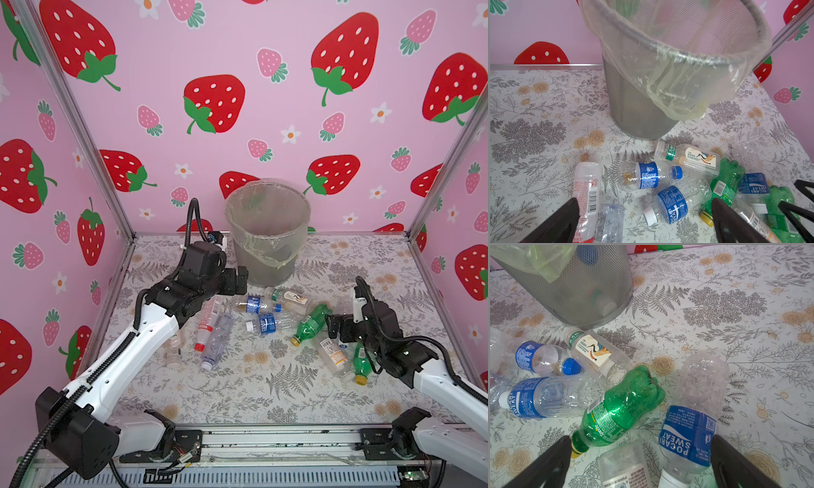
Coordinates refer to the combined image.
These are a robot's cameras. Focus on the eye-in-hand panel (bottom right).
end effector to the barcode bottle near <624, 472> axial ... 2.8 cm
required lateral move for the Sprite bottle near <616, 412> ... left
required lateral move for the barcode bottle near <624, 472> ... left
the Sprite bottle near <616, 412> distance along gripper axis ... 7.3 cm
